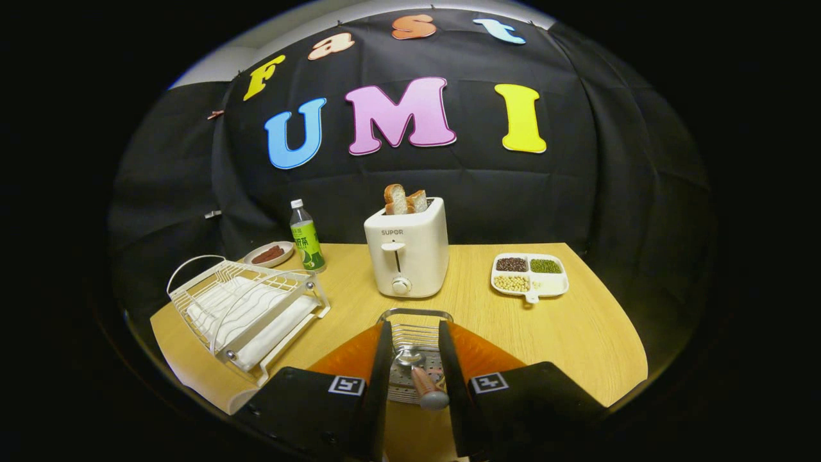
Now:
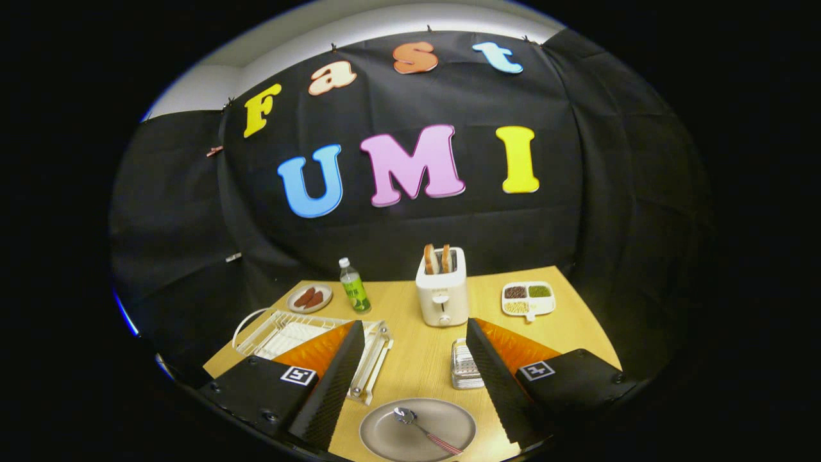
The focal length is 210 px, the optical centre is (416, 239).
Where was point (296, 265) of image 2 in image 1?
[273, 226]
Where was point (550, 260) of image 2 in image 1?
[560, 238]
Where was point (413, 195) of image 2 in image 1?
[395, 143]
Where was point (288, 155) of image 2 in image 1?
[277, 111]
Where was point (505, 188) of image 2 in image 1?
[505, 144]
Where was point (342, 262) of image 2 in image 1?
[295, 202]
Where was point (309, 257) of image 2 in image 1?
[285, 217]
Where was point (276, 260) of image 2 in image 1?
[254, 219]
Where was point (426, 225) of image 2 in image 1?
[409, 179]
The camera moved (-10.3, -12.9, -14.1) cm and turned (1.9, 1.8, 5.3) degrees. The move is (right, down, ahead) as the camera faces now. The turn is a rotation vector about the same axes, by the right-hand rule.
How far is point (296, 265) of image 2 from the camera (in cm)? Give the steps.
Same point in image 1: (273, 226)
Lens distortion: too large to triangulate
Depth by eye ≈ 93.2 cm
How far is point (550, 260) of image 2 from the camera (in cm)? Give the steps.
Same point in image 1: (560, 238)
Lens distortion: too large to triangulate
Depth by eye ≈ 82.8 cm
